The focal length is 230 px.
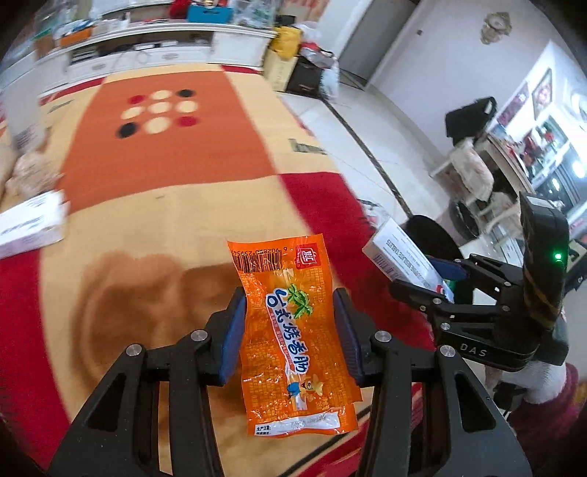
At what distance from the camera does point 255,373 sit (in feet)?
0.346

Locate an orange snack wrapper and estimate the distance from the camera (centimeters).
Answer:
[294,330], 12.0 centimeters

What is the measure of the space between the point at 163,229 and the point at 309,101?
1822 mm

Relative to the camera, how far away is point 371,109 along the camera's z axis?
212.9cm

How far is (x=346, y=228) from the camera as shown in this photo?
23.6 centimetres

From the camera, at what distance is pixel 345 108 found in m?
1.793

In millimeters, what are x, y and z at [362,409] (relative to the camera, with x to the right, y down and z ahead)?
(58, 138, 141)

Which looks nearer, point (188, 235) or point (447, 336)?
point (447, 336)

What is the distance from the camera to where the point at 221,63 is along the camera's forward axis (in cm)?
118.3

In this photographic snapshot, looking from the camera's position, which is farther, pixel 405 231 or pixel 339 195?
pixel 405 231

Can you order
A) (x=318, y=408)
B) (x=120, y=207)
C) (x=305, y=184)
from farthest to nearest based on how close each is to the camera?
(x=305, y=184) → (x=120, y=207) → (x=318, y=408)

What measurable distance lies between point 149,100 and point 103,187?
18.2 cm

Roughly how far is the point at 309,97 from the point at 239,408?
2.000 meters

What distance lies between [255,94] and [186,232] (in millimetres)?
298

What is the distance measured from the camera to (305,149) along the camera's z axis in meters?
0.285

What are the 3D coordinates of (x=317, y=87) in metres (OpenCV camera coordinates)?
(0.226, -1.281, 1.584)

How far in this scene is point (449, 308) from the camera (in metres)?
0.129

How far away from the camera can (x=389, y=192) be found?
4.160 feet
